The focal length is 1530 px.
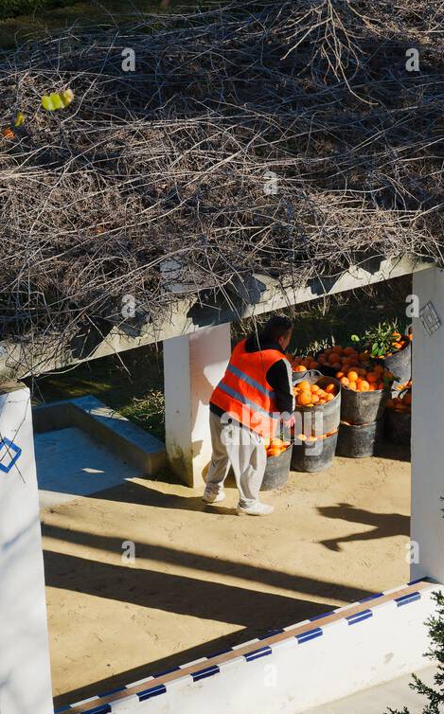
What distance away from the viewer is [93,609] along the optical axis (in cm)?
1071

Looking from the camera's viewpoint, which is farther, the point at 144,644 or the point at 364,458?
the point at 364,458

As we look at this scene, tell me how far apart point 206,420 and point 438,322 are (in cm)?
328

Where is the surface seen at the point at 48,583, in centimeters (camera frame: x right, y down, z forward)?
(-126, 164, 1105)

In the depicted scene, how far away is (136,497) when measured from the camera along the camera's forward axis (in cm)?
1230

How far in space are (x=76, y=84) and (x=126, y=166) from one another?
4.41ft

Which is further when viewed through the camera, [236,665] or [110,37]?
[110,37]

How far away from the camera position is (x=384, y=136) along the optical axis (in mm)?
9707

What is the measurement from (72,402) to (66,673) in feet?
13.2

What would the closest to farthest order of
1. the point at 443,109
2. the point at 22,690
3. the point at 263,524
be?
the point at 22,690, the point at 443,109, the point at 263,524

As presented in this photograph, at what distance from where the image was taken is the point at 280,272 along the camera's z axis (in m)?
8.48

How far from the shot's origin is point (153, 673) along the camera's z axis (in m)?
9.90

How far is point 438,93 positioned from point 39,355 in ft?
12.4

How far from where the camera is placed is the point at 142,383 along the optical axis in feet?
46.8

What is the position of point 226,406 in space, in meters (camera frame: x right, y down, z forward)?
(0.03, 0.37, 11.35)

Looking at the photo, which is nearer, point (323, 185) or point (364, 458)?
point (323, 185)

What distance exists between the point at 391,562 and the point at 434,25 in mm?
3885

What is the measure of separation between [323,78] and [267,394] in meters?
2.32

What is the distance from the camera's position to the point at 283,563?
11.2 metres

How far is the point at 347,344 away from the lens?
14.2 metres

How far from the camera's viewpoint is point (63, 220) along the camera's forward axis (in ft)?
28.6

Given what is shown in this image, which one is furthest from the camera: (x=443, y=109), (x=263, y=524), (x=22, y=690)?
(x=263, y=524)

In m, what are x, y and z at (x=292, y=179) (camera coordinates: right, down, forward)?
(0.42, -1.05, 9.21)
